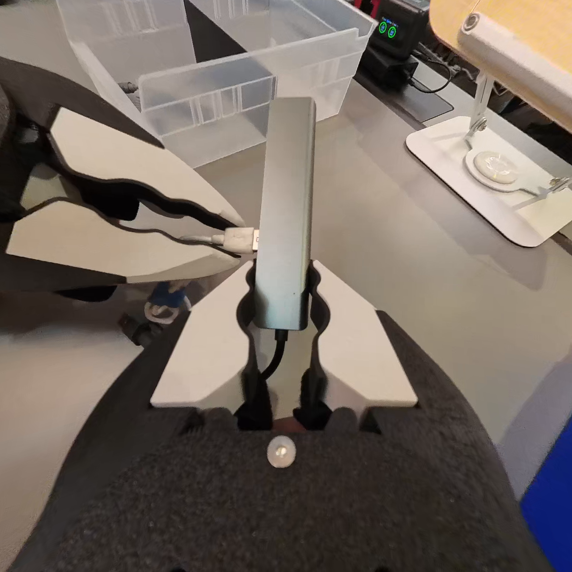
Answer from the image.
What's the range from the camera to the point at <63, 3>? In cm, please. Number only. 25.9
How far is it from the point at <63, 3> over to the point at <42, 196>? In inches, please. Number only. 13.1
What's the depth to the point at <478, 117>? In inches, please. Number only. 13.5
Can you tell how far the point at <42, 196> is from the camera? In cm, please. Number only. 10.8
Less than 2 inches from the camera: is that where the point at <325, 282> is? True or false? False
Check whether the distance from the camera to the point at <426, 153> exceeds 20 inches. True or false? False
